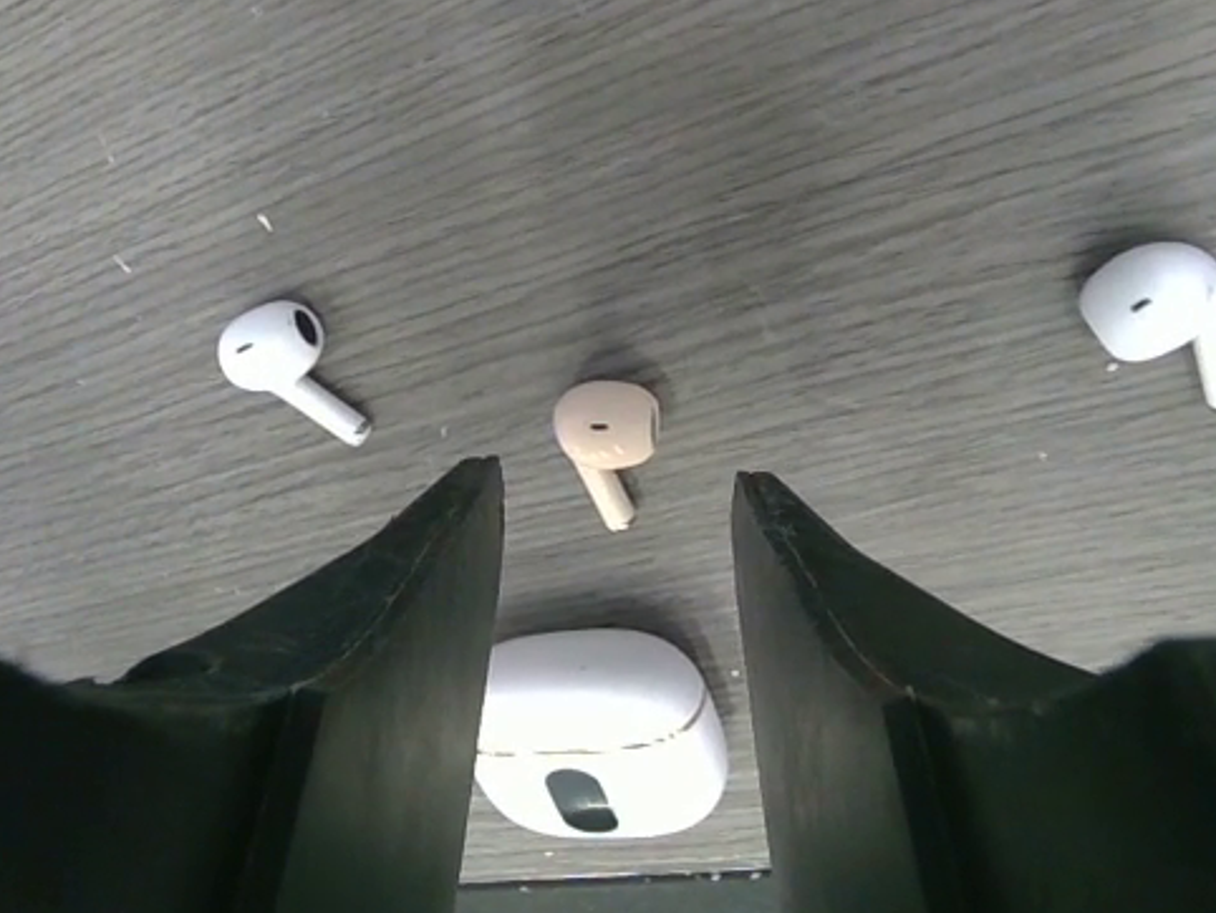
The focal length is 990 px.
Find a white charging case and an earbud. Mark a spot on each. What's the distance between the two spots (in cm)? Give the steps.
White charging case: pixel (604, 735), depth ≈ 18.1 cm
Earbud: pixel (1159, 301), depth ≈ 13.2 cm
Difference across the image ≈ 10.7 cm
Depth difference = 18.1 - 13.2 = 4.9 cm
Distance = √(difference across the image² + depth difference²) = √(10.7² + 4.9²) = 11.8 cm
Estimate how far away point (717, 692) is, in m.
0.200
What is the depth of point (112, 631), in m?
0.238
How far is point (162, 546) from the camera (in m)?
0.219
